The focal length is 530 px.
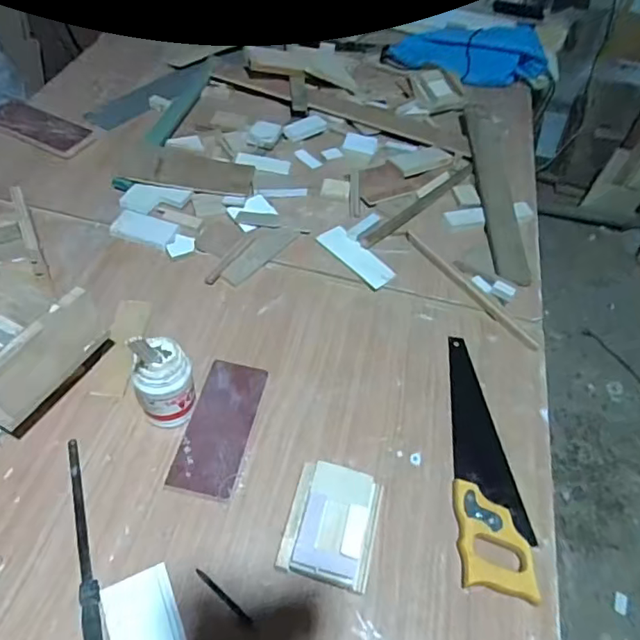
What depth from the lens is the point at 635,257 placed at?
2.052 meters

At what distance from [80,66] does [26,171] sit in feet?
1.796

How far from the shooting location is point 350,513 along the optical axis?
67.8 centimetres

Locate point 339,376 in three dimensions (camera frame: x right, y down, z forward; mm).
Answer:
(32, 90, 850)

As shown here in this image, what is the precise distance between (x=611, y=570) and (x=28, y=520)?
1423mm

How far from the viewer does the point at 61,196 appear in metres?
1.047

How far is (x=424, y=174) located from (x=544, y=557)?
772 mm

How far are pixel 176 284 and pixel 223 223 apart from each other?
167 millimetres

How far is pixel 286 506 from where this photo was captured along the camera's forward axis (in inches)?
28.45

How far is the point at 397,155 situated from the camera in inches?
47.26

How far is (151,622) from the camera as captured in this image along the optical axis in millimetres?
617

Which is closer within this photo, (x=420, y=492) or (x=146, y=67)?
(x=420, y=492)

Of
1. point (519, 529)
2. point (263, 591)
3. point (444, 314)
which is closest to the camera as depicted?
point (263, 591)

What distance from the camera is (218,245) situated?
99.2 centimetres

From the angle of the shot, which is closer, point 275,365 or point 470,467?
point 470,467

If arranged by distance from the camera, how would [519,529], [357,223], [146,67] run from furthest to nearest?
[146,67]
[357,223]
[519,529]

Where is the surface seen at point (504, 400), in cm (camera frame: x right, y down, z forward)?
(29.5, 12.9, 84.7)

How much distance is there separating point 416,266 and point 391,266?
5.0 cm

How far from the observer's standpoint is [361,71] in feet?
4.636

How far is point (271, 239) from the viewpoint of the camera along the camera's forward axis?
1018 millimetres

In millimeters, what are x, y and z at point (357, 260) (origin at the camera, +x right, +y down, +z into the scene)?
(72, -113, 1009)

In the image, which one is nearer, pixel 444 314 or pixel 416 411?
pixel 416 411

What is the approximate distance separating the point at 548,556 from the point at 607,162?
187.1cm
